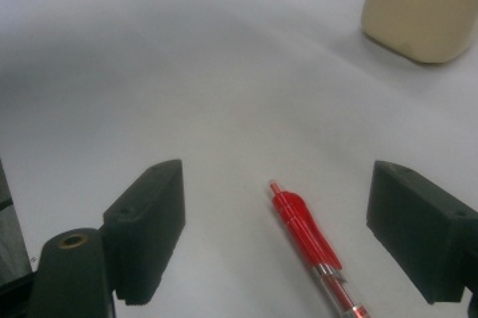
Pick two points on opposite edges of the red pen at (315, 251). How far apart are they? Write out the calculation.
True size ~ 1.4 cm
Endpoints: (303, 259), (327, 245)
Apparent size = sqrt((327 - 303)**2 + (259 - 245)**2) = 28 px
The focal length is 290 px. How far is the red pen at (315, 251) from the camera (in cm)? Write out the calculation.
Depth = focal length * true size / apparent size = 290 * 1.4 / 28 = 14.5 cm
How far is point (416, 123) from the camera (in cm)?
20.0
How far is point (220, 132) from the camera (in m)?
0.204
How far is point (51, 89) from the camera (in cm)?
23.8
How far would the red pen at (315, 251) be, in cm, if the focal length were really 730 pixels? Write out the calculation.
Depth = focal length * true size / apparent size = 730 * 1.4 / 28 = 36.5 cm
